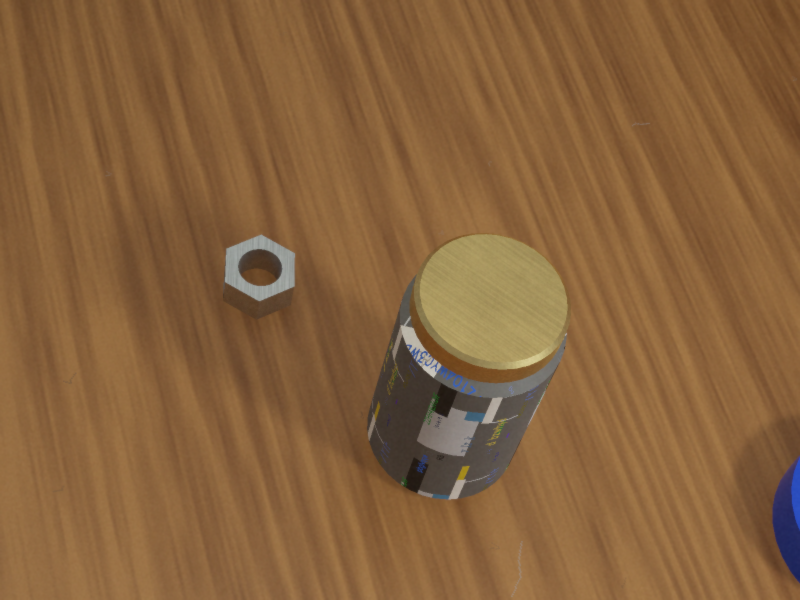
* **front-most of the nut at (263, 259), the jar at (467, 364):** The jar
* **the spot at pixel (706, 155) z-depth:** 81.7 cm
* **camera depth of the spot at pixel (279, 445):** 68.8 cm
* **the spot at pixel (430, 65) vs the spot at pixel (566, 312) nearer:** The spot at pixel (566, 312)
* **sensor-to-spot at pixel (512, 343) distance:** 59.1 cm
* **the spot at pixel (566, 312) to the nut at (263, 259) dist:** 18.3 cm
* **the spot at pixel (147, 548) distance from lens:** 65.3 cm
